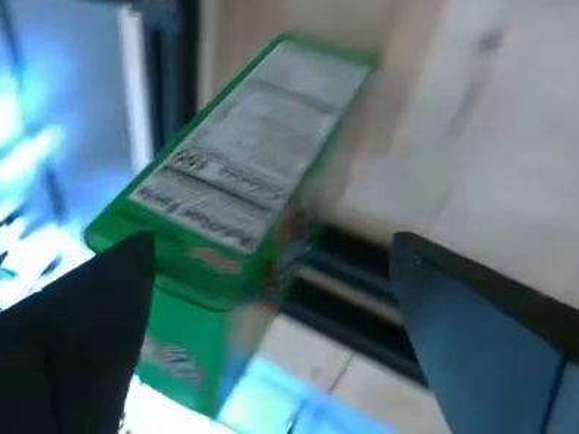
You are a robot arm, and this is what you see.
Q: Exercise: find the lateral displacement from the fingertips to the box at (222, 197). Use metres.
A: 0.014 metres to the left
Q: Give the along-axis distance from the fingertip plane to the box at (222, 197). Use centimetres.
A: 2.6 centimetres
